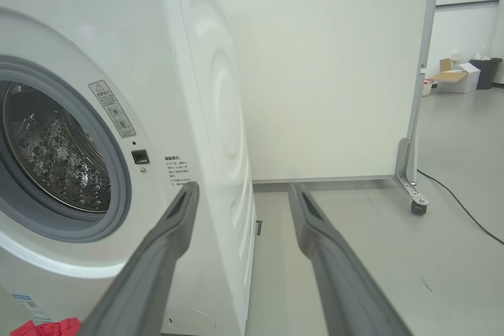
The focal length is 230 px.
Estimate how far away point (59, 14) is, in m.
0.24
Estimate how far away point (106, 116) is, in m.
0.31
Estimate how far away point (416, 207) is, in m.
0.76
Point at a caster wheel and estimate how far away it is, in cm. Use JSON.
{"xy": [418, 209], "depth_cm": 75.6}
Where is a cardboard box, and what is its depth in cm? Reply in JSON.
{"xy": [457, 80], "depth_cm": 228.5}
